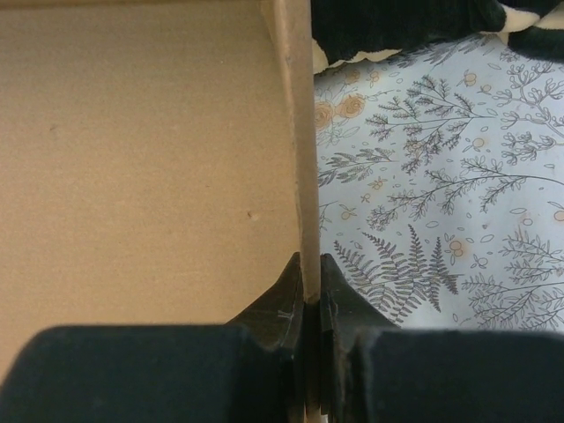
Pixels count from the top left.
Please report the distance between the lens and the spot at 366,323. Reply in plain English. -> The distance between the lens and the spot at 366,323 is 0.080 m.
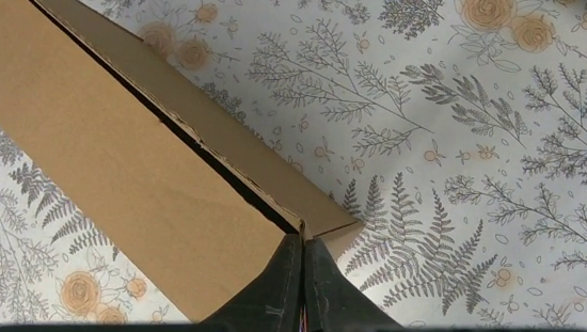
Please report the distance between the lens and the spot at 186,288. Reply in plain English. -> The distance between the lens and the spot at 186,288 is 0.205 m.
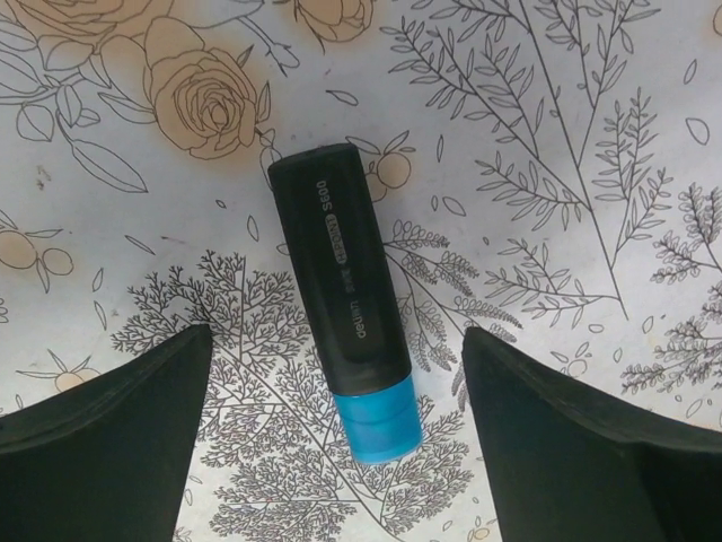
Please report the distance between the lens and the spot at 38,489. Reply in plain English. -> The distance between the lens and the spot at 38,489 is 0.065 m.
